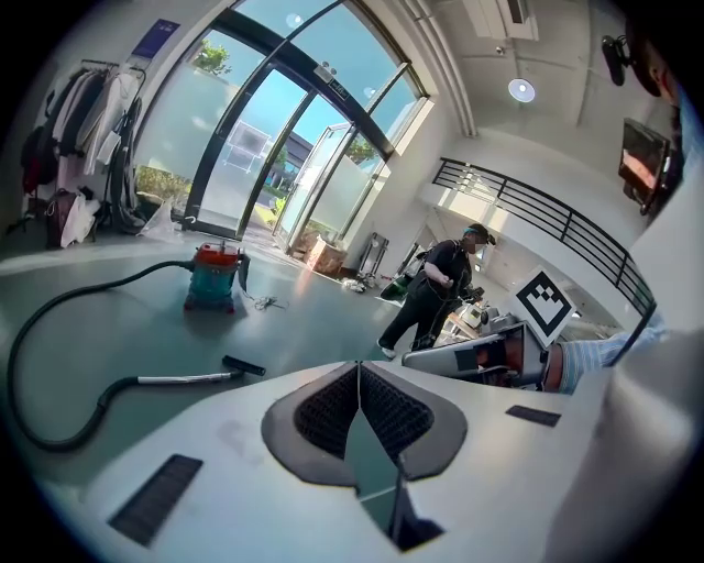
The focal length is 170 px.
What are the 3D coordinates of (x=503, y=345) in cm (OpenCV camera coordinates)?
(14.3, 6.3, 12.5)

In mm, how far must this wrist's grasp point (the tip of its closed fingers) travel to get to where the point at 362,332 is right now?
1781

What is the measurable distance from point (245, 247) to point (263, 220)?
0.916 m

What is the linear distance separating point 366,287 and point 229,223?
8.907 ft

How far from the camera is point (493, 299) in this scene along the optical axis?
5482 mm

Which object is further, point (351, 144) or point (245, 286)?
point (351, 144)

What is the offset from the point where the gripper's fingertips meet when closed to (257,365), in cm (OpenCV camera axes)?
(-59.1, 45.0, 73.6)

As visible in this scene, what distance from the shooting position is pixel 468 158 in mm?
2958

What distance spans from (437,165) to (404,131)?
4.168 ft

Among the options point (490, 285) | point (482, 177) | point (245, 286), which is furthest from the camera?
point (490, 285)

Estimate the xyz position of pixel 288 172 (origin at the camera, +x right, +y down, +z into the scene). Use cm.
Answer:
(-115.4, -187.9, 244.5)

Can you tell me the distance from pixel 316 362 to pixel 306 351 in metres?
0.114

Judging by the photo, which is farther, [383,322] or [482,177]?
[482,177]

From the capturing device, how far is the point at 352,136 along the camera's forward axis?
2186 millimetres

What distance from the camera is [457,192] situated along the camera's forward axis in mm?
3062

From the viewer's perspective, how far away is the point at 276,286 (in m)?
1.730

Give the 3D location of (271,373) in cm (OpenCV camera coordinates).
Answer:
(-50.4, 54.8, 85.4)

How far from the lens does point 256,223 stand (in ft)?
8.879

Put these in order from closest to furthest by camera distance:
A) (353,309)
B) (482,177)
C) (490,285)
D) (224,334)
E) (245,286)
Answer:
(224,334)
(245,286)
(353,309)
(482,177)
(490,285)

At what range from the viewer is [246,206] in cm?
192.6

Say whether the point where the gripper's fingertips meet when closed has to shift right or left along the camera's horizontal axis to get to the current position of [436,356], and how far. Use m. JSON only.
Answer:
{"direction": "right", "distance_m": 0.071}

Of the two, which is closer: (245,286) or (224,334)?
(224,334)

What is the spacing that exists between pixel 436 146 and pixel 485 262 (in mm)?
3984

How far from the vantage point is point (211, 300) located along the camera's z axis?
3.055 ft

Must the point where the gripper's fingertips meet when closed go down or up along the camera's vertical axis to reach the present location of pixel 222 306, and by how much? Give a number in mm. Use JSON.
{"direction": "down", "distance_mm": 126}

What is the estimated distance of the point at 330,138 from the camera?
2.405 m

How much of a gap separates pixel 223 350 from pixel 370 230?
3.133m
